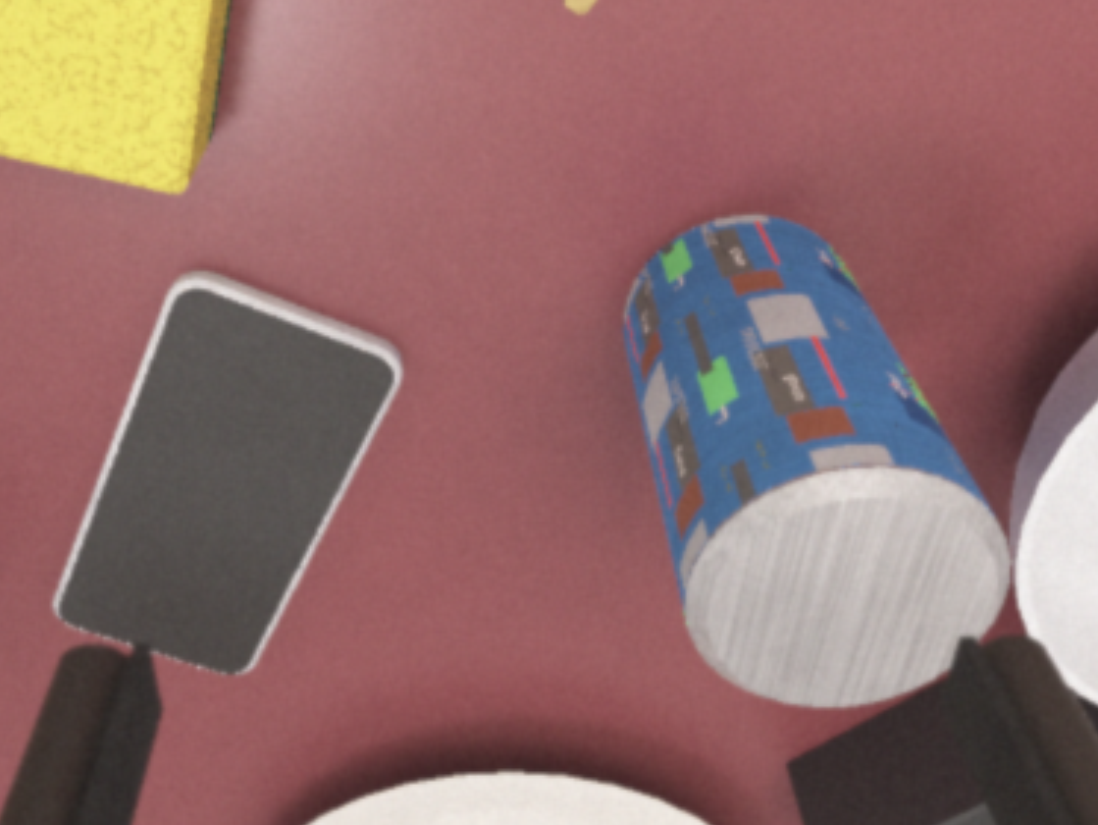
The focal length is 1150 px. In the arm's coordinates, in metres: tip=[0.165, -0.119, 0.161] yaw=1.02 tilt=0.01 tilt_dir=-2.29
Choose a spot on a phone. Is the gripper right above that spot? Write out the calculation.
Phone: at (225, 472)
Where the gripper would land: (505, 71)
Error right in the image ≈ -0.085 m
Error up in the image ≈ -0.125 m
Image right, in the arm's axes = (cos(yaw), sin(yaw)) = (cos(1.02), sin(1.02)) = (0.523, 0.852)
Image up, in the arm's axes = (-sin(yaw), cos(yaw)) = (-0.852, 0.523)
Move = error right × image right + error up × image up = -0.085 × (0.523, 0.852) + (-0.125) × (-0.852, 0.523) = (0.062, -0.138) m
New position = tip + move = (0.165, -0.119) + (0.062, -0.138) = (0.227, -0.257) m
Length of the move = √(0.062² + (-0.138)²) = 0.151 m
Lined up (within 0.02 m)? 0.151 ≥ 0.02, so no
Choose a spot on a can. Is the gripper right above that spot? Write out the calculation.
Can: at (802, 472)
Where the gripper would land: (505, 71)
Error right in the image ≈ 0.056 m
Error up in the image ≈ -0.041 m
Image right, in the arm's axes = (cos(yaw), sin(yaw)) = (cos(1.02), sin(1.02)) = (0.523, 0.852)
Image up, in the arm's axes = (-sin(yaw), cos(yaw)) = (-0.852, 0.523)
Move = error right × image right + error up × image up = 0.056 × (0.523, 0.852) + (-0.041) × (-0.852, 0.523) = (0.064, 0.026) m
New position = tip + move = (0.165, -0.119) + (0.064, 0.026) = (0.229, -0.093) m
Length of the move = √(0.064² + 0.026²) = 0.069 m
Lined up (within 0.02 m)? 0.069 ≥ 0.02, so no
